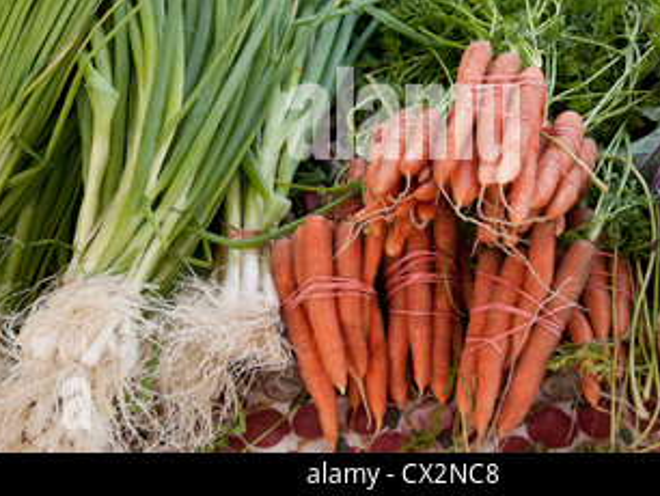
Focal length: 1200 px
what length is the orange carrot located at column 305, row 341

approximately 15.3 centimeters

i need the depth for the orange carrot located at column 305, row 341

approximately 85.8 centimeters

